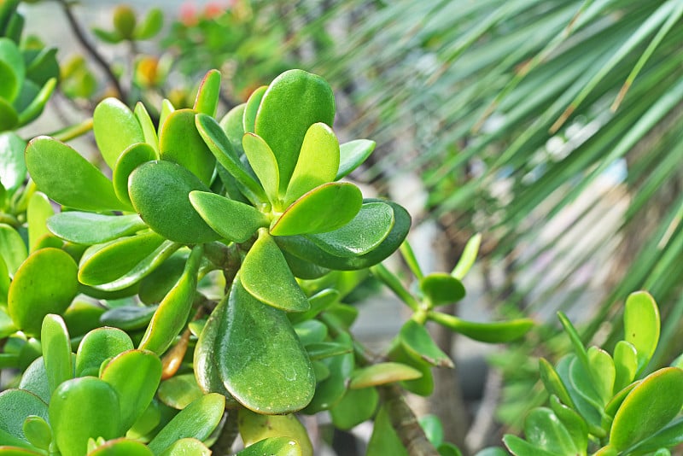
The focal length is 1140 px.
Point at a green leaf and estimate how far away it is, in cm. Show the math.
Location: (261, 356)
Endpoints: (230, 289), (290, 411)
Size in pixels = √((290 - 230)² + (411 - 289)²) = 136 px
True size ≈ 4.4 cm
Distance = focal length × true size / size in pixels = 1140 × 4.4 / 136 = 36.9 cm
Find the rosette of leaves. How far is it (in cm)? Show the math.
Location: (224, 224)
Endpoints: (36, 138), (370, 265)
Size in pixels = √((370 - 36)² + (265 - 138)²) = 357 px
True size ≈ 11.9 cm
Distance = focal length × true size / size in pixels = 1140 × 11.9 / 357 = 38.0 cm
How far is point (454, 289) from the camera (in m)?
0.454
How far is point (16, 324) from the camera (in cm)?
40.1
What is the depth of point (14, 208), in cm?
45.8
